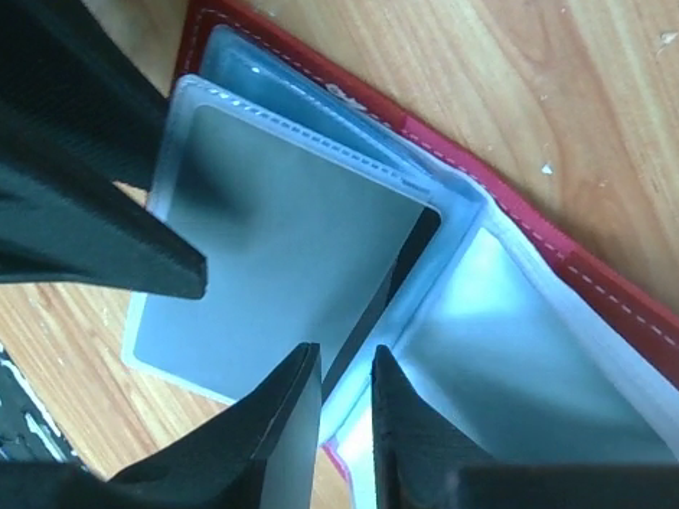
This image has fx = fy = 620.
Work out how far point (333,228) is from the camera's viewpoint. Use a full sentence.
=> In camera coordinates, point (333,228) has a depth of 13.2 cm.
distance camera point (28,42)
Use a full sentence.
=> In camera coordinates, point (28,42) has a depth of 11.8 cm.
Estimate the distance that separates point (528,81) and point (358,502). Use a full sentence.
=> Measured in 3D, the distance from point (528,81) to point (358,502) is 13.5 cm.
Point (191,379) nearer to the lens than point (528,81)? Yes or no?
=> No.
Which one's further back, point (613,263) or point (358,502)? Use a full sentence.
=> Between point (613,263) and point (358,502), the greater distance from the camera belongs to point (358,502).
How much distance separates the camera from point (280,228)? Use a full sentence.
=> Point (280,228) appears at a camera distance of 13.5 cm.
